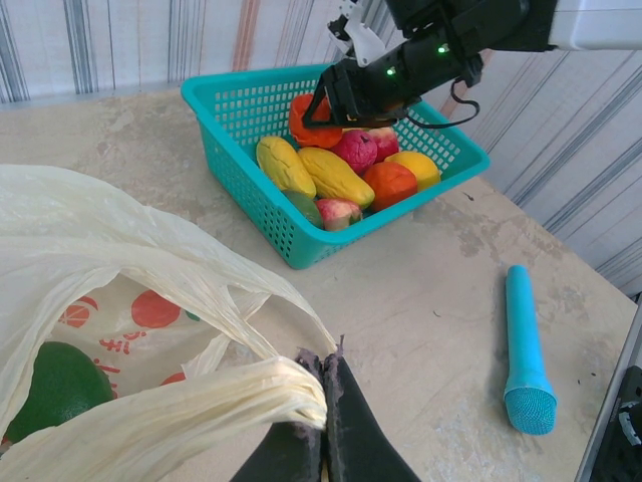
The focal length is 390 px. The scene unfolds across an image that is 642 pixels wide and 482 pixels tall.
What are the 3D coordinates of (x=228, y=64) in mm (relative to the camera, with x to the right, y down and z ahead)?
(-157, -307, 688)

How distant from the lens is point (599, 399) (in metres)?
0.469

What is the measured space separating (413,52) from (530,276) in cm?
38.5

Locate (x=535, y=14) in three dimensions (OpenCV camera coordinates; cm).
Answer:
(17.0, -17.4, 30.1)

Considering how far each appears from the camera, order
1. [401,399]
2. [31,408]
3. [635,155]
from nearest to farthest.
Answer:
[31,408] → [401,399] → [635,155]

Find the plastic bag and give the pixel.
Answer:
(110,251)

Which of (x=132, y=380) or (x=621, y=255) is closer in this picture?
(x=132, y=380)

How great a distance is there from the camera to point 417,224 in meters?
0.572

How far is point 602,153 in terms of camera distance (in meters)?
0.637

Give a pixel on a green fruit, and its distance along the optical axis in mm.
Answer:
(54, 387), 252 mm

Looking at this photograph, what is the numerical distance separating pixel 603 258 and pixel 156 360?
2.439ft

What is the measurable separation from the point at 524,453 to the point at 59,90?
0.710 metres

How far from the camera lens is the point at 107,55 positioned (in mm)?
537

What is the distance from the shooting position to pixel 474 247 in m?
0.583

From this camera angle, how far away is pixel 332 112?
17.41 inches

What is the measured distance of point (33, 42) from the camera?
0.468 meters

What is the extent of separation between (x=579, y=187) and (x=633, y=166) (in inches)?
3.16

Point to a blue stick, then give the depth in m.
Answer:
[526,351], 0.433 m

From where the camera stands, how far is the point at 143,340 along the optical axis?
0.341m

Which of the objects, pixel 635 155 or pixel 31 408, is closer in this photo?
pixel 31 408
